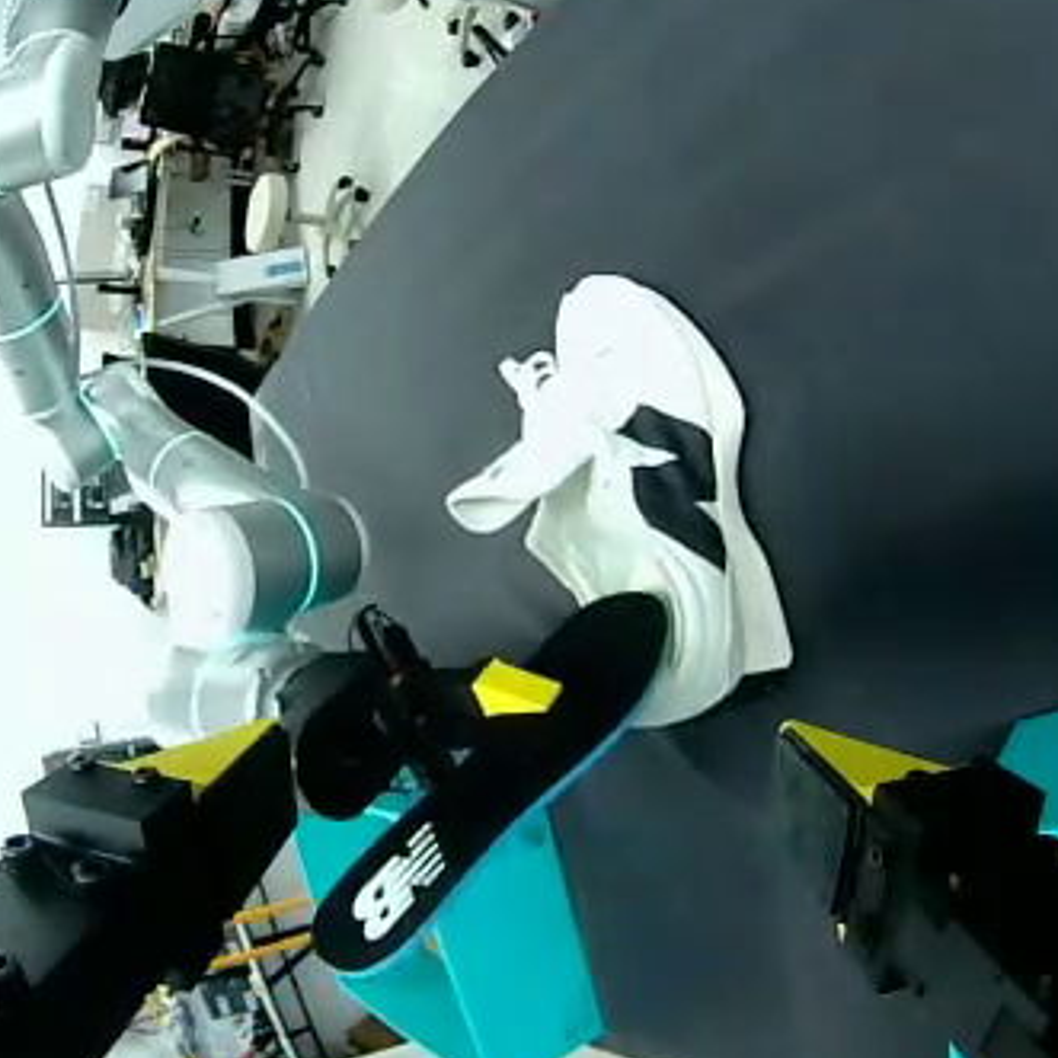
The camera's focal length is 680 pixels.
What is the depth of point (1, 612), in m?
2.289
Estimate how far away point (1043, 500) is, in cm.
26.4
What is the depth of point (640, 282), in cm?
46.6
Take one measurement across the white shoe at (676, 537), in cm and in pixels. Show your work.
True span: about 25.0 cm
Edge pixels: (520, 361), (788, 662)
Apparent span = sqrt((788 - 520)^2 + (662 - 361)^2) = 403 px
